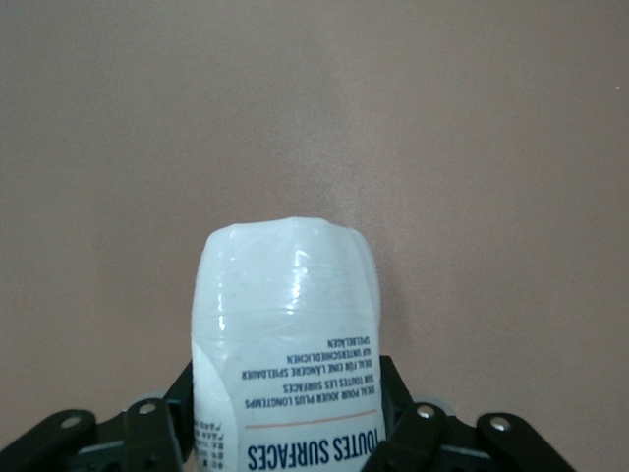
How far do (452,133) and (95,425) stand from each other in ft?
0.667

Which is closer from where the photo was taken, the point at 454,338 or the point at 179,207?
the point at 454,338

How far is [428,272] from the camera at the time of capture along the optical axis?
192 millimetres

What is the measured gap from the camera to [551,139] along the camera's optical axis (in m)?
0.205

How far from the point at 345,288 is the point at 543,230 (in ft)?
0.414

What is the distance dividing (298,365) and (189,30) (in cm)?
21.3

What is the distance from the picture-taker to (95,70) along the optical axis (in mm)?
226

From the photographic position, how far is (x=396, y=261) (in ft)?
0.635

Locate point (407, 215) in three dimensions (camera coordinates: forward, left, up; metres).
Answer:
(0.199, -0.047, 0.013)

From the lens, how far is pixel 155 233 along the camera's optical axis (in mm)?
202

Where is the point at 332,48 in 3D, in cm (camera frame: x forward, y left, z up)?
(22.3, -0.9, 11.3)

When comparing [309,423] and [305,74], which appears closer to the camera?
[309,423]

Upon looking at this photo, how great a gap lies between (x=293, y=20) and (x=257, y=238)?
166 millimetres

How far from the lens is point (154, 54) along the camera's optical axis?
227 mm

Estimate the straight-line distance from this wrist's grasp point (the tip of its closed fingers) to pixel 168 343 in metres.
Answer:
0.069

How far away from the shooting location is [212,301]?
0.121 meters

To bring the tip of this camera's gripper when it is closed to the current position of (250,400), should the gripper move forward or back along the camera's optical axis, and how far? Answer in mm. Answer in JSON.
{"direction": "back", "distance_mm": 54}

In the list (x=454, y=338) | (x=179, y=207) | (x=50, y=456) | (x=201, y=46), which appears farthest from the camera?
(x=201, y=46)

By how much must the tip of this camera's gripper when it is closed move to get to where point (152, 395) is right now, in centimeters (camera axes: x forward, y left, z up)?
(0.9, 6.5, -0.9)

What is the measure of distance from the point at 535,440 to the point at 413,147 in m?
0.149

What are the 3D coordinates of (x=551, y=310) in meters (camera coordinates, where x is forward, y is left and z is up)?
(0.185, -0.115, -0.034)

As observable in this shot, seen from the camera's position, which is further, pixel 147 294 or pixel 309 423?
pixel 147 294

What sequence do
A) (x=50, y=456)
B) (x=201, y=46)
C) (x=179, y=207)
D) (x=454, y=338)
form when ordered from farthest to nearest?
(x=201, y=46) > (x=179, y=207) > (x=454, y=338) > (x=50, y=456)

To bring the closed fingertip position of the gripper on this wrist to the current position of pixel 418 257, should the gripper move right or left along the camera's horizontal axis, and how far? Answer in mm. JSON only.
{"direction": "right", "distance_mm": 61}

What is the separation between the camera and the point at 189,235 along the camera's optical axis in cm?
20.1

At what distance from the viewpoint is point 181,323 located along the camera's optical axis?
0.627 ft

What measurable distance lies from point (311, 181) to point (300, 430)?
0.129 m
